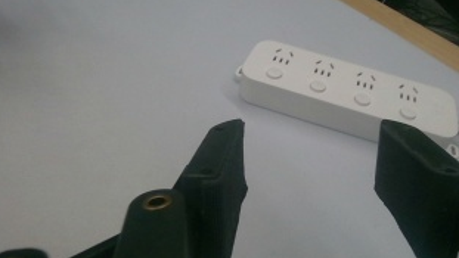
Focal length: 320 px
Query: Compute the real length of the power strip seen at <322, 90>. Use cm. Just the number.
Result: 20.0
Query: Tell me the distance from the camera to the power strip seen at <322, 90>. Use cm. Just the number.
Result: 28.8
